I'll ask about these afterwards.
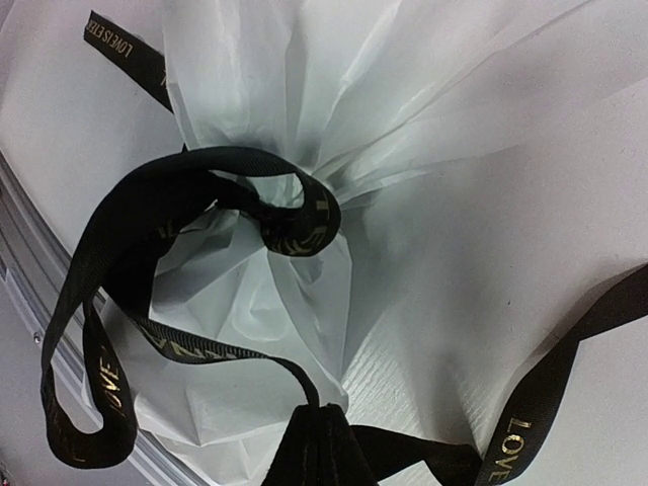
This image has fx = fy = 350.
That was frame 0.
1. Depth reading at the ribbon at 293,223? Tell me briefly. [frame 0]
Approximately 10.2 cm.
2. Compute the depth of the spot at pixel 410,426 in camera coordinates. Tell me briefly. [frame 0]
Close to 15.4 cm.
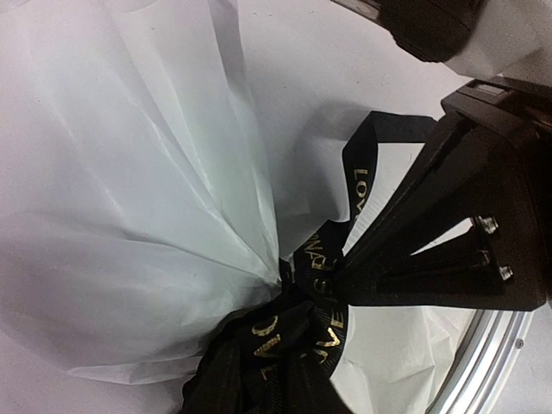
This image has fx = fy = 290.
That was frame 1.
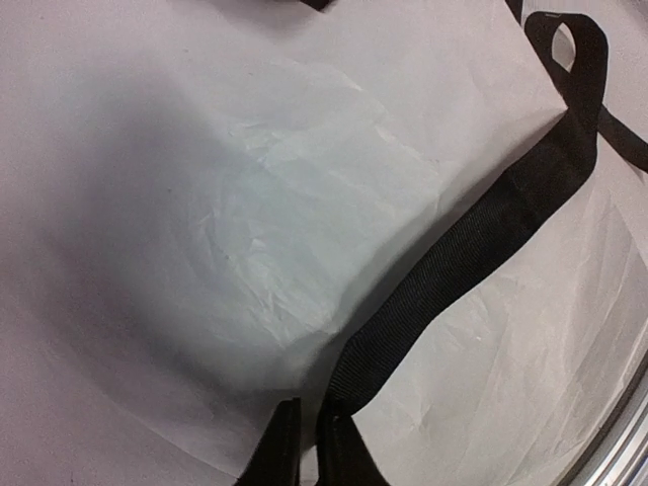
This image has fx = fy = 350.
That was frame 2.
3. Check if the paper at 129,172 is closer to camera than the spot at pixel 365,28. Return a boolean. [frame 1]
True
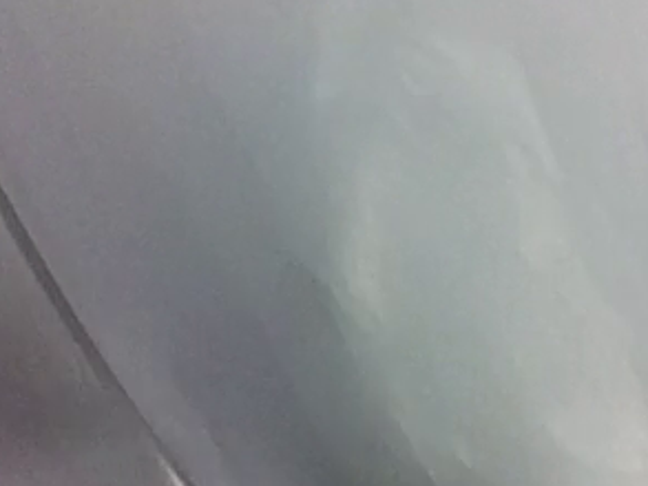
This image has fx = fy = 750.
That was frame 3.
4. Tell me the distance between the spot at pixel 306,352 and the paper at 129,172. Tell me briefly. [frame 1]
About 13.8 cm.
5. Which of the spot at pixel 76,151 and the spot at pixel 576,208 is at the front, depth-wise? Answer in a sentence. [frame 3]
The spot at pixel 76,151 sits closer.
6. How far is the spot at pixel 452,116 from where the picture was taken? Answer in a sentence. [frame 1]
Its depth is about 8.9 cm.
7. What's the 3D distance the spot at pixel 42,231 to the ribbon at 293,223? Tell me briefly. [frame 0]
approx 26.9 cm
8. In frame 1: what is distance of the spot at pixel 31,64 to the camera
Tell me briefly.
Estimated at 15.2 cm.
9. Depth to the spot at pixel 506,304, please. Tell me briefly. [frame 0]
Somewhere near 13.9 cm.
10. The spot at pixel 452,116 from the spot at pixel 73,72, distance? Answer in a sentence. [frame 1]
It's about 22.4 cm.
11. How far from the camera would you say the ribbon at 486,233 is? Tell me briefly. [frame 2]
9.6 cm.
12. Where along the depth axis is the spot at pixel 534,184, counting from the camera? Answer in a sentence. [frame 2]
I'd estimate 9.7 cm.
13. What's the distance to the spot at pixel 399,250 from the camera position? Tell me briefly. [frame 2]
9.3 cm.
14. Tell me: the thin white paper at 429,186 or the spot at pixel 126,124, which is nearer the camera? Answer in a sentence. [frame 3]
The spot at pixel 126,124 is closer.
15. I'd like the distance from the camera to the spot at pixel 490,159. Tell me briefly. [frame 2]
Looks like 9.7 cm.
